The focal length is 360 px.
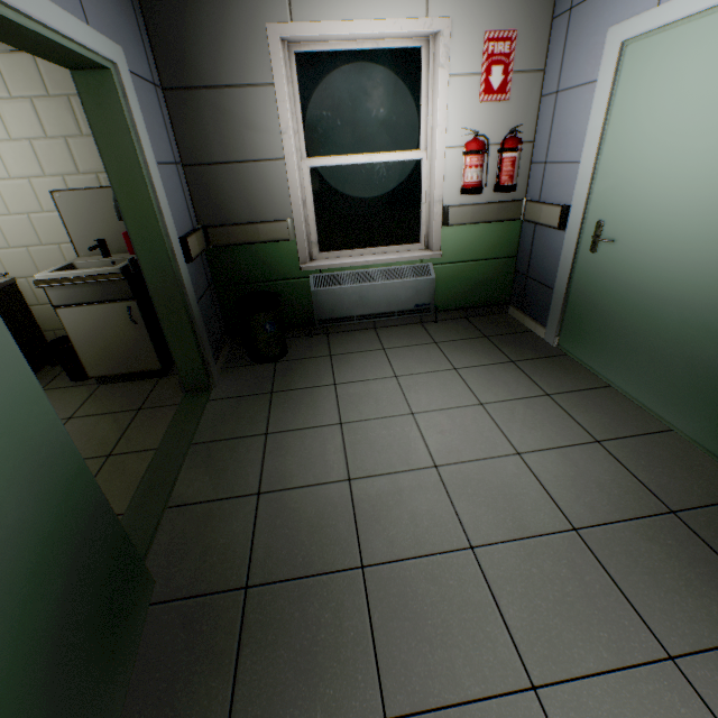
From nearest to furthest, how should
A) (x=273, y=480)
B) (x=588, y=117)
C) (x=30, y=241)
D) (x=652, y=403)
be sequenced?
(x=273, y=480) → (x=652, y=403) → (x=588, y=117) → (x=30, y=241)

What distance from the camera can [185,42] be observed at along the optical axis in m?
2.54

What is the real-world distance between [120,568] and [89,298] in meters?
2.20

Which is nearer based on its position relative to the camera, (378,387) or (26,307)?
(378,387)

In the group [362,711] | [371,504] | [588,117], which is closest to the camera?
[362,711]

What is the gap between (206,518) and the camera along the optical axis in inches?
72.7

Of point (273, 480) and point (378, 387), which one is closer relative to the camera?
point (273, 480)

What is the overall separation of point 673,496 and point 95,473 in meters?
3.19

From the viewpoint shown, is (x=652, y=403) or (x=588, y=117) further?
(x=588, y=117)

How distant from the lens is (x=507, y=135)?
296cm

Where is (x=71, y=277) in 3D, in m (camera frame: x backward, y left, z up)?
(-2.57, 2.06, 0.58)

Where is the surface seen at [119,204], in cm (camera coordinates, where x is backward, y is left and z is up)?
(-220, 147, 94)

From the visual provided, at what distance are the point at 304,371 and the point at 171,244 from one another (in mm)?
1366

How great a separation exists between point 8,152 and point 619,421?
4735 millimetres

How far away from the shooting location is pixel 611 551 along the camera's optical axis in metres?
1.57

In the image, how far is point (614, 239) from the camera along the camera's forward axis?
8.00ft

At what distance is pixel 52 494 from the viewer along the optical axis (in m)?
1.03

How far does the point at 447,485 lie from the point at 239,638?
1.16m

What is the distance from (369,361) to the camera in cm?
317

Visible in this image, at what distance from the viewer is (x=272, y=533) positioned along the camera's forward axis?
175cm

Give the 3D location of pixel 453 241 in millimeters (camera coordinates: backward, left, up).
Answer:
(-3482, -920, 1137)

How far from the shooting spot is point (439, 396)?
104 inches

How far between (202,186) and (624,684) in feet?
12.3
